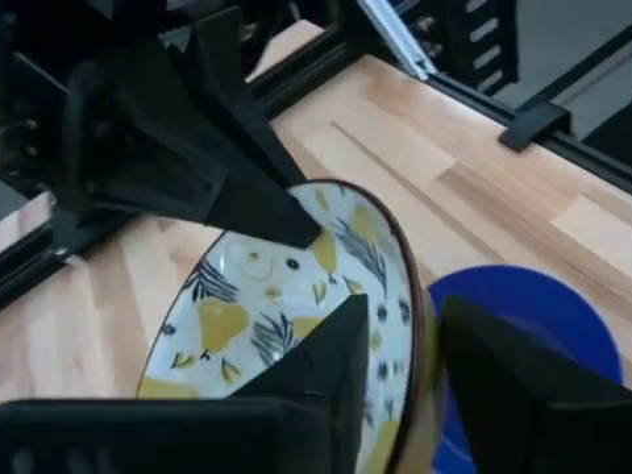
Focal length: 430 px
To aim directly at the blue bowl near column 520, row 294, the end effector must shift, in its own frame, down.
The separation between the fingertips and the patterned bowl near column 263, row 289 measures 77 millimeters.
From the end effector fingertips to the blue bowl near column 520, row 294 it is 168 millimeters.
